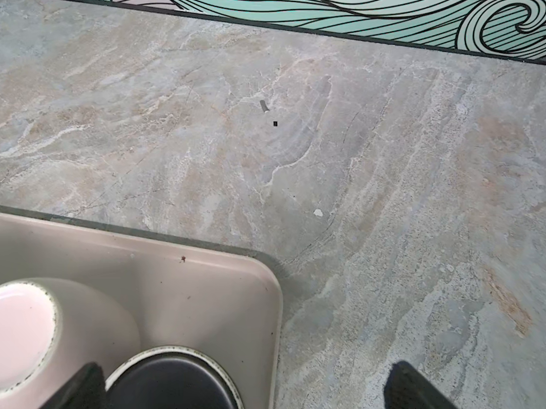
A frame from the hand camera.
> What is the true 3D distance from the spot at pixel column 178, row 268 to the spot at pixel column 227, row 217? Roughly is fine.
About 6 centimeters apart.
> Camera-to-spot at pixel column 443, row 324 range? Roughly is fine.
Close to 29 centimeters.
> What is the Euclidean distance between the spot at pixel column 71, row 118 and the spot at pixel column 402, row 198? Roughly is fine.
Close to 36 centimeters.
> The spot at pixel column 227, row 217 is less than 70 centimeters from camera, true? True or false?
True
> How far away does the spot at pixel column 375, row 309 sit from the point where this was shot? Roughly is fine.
Roughly 29 centimeters from the viewpoint.
